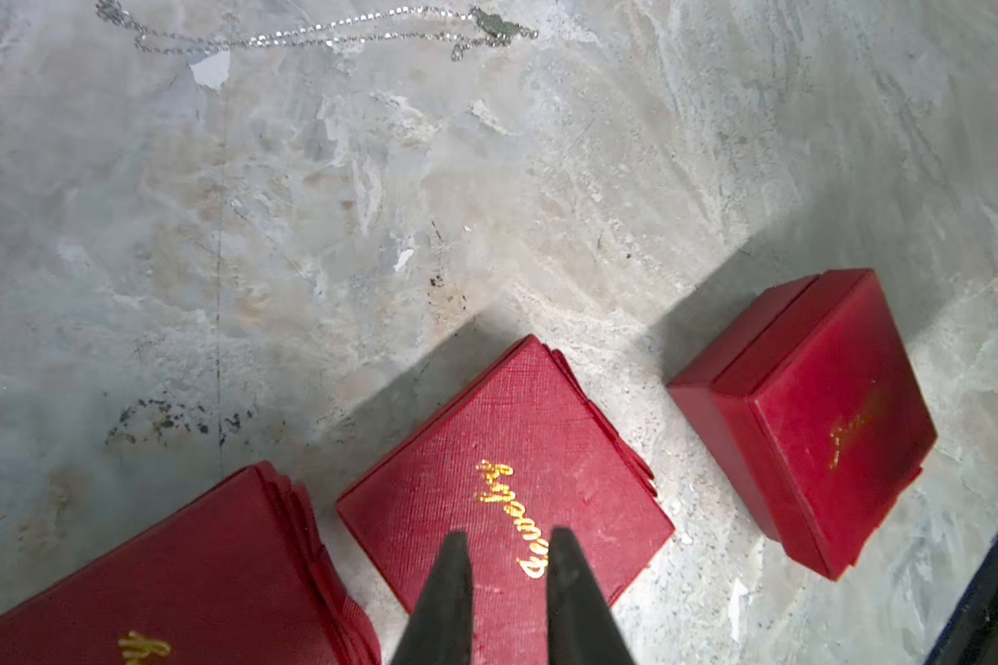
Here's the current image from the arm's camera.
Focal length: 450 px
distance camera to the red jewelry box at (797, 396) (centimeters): 17.2
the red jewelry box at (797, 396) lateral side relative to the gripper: right
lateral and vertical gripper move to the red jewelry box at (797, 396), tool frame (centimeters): right: 11.1, then down: 2.4
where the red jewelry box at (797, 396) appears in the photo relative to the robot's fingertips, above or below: above
